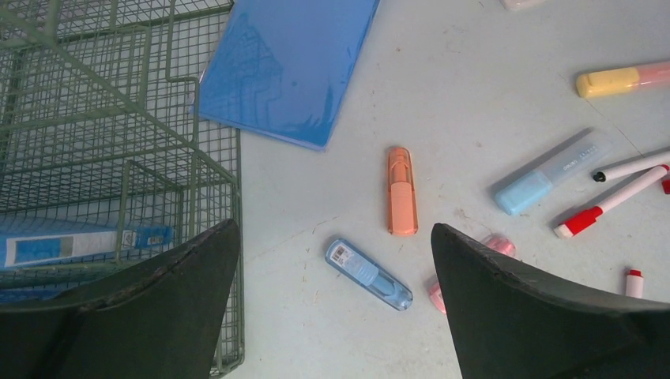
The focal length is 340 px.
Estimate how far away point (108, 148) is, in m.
0.384
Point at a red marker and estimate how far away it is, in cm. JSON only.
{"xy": [582, 220], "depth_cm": 28.4}
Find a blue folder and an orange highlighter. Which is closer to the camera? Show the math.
Blue folder: at (277, 74), depth ≈ 37.2 cm
Orange highlighter: at (403, 221), depth ≈ 30.4 cm
Comparison: 30.4 < 37.2
Answer: orange highlighter
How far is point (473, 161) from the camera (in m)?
0.323
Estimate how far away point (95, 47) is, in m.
0.427
